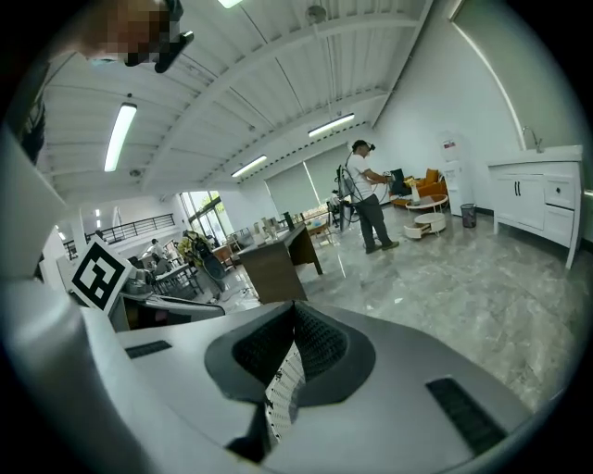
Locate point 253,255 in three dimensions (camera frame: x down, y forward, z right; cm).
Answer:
(17.0, 113.1, -36.8)

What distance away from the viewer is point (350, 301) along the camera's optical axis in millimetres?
1152

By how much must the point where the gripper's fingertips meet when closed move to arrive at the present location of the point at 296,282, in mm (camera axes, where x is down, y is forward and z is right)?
(338, 996, 1)

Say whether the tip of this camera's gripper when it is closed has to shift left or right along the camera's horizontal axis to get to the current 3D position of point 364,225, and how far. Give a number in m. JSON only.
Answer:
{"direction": "right", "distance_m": 0.917}

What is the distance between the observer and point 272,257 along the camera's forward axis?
3.579ft

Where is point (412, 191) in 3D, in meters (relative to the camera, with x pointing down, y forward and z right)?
(-0.640, 1.676, 1.689)

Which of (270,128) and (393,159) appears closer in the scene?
(270,128)

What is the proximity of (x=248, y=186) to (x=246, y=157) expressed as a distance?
1739 mm

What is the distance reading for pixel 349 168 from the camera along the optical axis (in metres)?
1.60

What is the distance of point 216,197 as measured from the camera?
4.58 metres

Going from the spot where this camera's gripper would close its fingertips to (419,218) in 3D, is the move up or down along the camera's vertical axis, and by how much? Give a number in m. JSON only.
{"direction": "up", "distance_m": 0.285}

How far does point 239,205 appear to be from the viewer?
5.07 m

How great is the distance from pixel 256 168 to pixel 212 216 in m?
2.37

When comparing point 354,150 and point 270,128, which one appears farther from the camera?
point 270,128

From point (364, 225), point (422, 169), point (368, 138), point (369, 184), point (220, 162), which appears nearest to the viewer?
point (369, 184)

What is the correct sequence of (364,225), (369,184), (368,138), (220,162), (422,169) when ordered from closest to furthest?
(369,184), (364,225), (422,169), (220,162), (368,138)

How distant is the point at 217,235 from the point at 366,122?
647.5cm

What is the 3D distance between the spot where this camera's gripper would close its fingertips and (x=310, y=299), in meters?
1.45

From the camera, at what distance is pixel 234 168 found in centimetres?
381.1

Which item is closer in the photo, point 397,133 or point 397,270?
point 397,270

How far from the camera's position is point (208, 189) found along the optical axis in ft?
12.67

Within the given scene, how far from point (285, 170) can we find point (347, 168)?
3.40 m

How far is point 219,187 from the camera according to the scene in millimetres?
4199

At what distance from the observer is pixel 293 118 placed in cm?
258.6

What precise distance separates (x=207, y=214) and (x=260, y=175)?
2.48 meters

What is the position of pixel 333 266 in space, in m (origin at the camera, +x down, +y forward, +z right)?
(0.445, 1.921, 0.499)

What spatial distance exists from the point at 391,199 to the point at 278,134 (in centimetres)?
339.0
